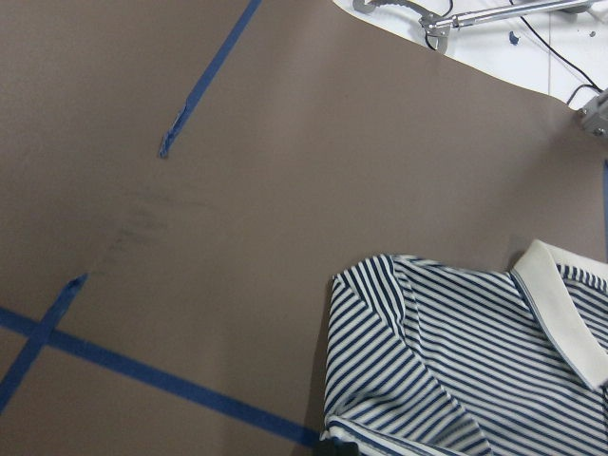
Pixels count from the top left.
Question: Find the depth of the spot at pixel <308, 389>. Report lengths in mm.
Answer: Around 286 mm.

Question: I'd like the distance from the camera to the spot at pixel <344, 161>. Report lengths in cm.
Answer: Around 38.2 cm.

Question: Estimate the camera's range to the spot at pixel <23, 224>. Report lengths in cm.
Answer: Around 29.3 cm.

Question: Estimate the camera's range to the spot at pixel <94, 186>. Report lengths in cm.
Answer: Around 31.8 cm.

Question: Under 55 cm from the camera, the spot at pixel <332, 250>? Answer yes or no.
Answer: Yes.

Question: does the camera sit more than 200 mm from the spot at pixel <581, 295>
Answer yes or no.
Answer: Yes.

